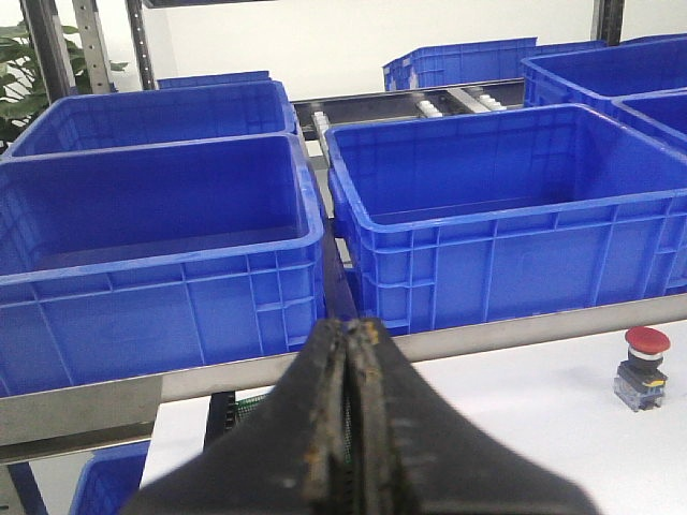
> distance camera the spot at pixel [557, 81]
About 998 mm
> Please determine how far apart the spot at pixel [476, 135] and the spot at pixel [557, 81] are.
About 280 mm
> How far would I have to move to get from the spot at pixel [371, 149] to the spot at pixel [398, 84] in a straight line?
About 1435 mm
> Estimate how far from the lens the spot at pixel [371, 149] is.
About 822 mm
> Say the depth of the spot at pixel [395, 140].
About 822 mm
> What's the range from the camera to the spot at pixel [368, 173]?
About 839 mm
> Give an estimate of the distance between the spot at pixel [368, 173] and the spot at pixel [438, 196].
About 130 mm
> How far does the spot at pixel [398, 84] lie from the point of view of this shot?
About 2162 mm
